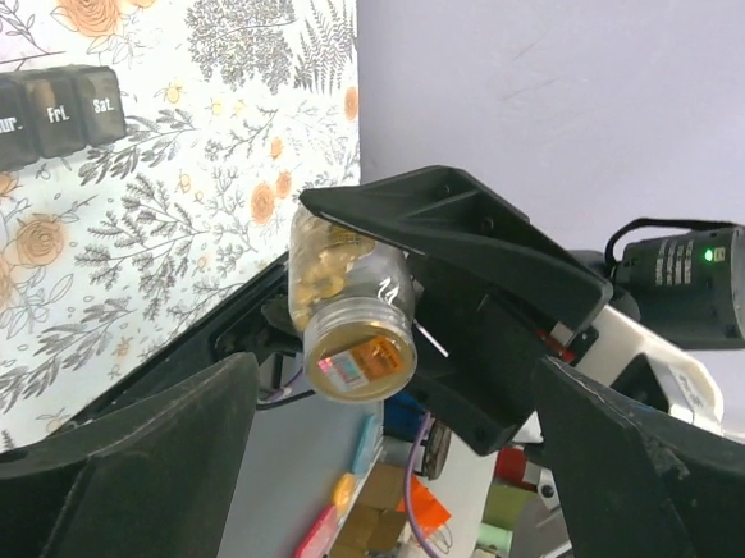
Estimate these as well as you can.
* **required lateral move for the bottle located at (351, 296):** left
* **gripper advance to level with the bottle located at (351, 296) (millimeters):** 34
